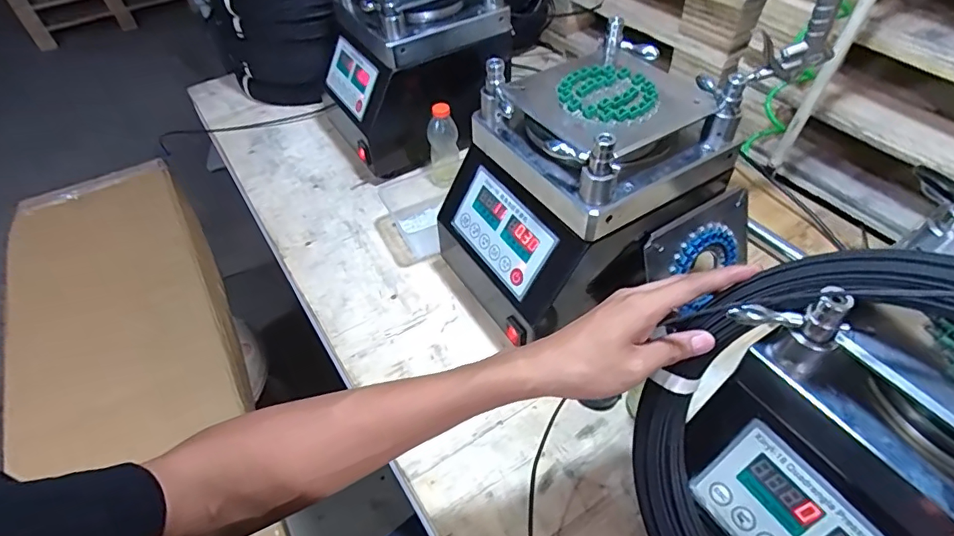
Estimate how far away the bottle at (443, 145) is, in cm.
82.8
